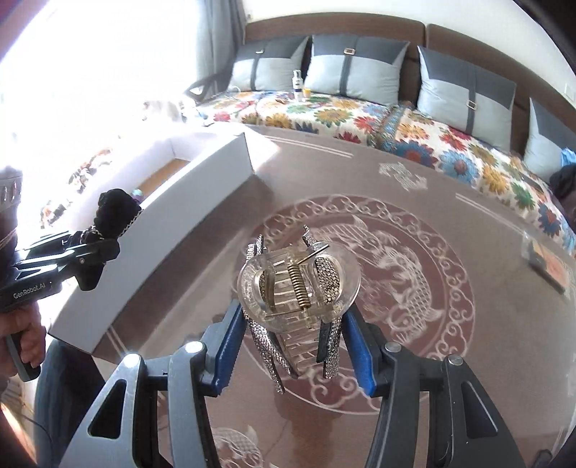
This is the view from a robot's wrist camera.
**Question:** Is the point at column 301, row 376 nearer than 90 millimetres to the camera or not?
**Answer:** nope

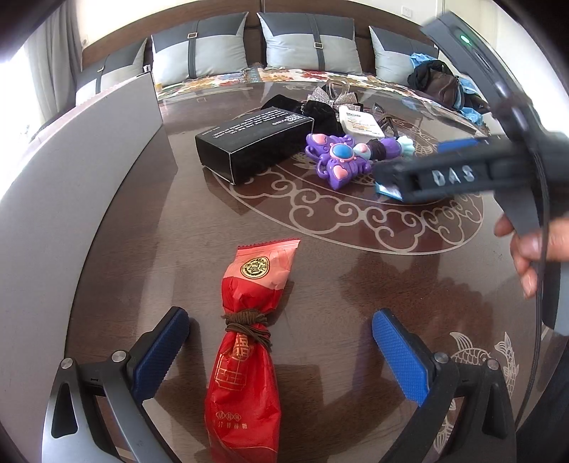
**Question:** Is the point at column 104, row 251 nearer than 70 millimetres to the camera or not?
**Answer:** nope

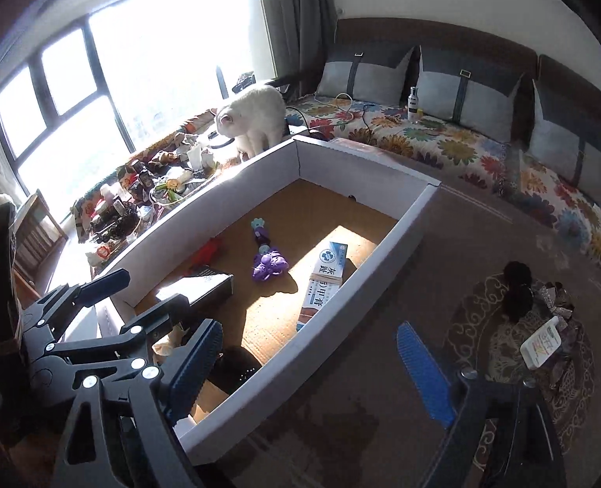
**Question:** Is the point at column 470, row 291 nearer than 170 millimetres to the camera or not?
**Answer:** nope

